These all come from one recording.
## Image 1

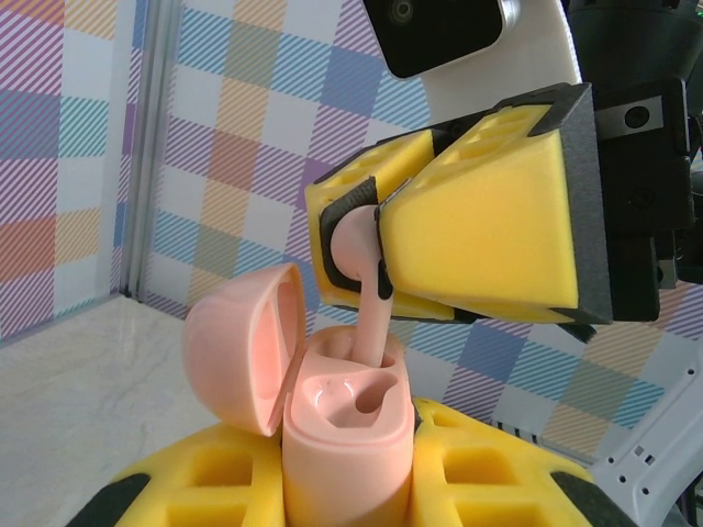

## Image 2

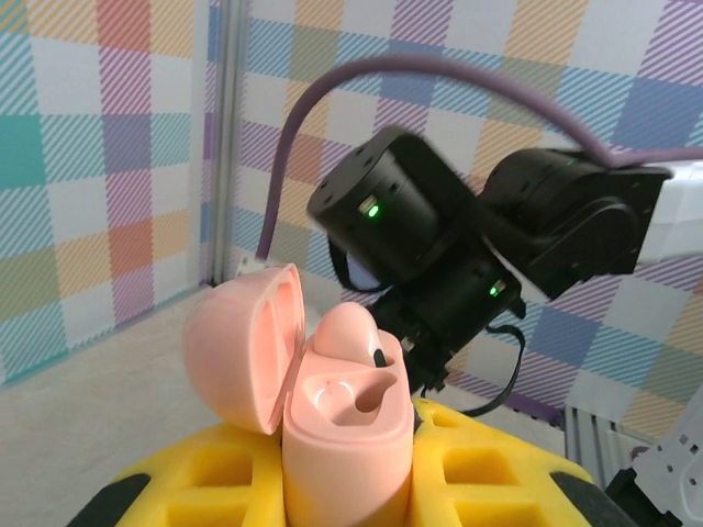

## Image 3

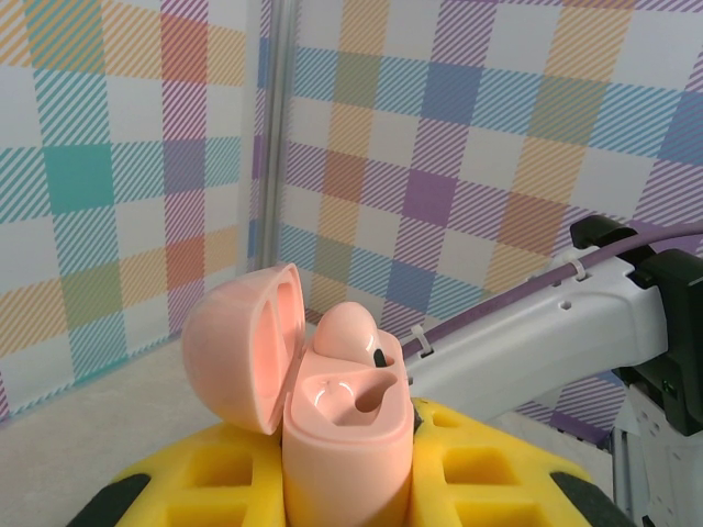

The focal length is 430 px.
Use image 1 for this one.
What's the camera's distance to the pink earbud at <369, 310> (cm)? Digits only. 8.1
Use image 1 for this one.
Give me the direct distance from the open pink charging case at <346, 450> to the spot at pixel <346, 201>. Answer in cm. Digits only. 5.0
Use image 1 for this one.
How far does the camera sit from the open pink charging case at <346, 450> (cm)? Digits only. 5.7
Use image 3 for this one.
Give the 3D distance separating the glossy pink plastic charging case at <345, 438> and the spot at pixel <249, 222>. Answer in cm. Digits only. 88.6
